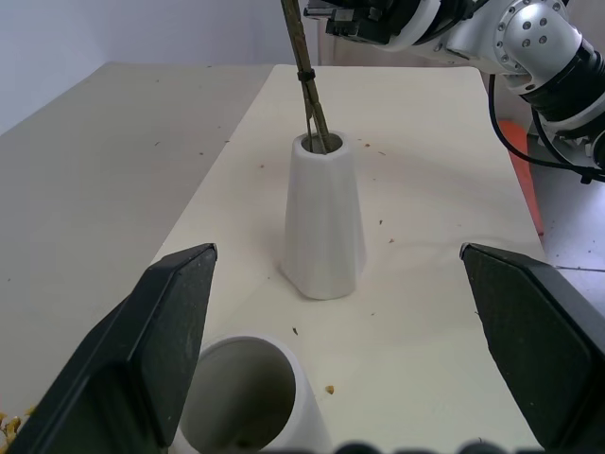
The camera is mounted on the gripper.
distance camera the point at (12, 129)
That's 0.628 meters.
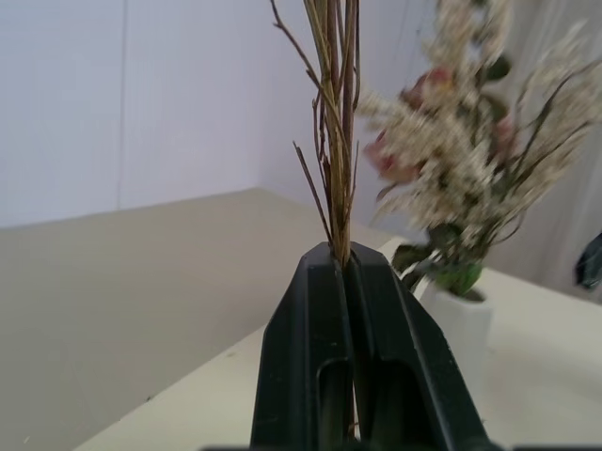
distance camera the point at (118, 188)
That's 0.629 meters.
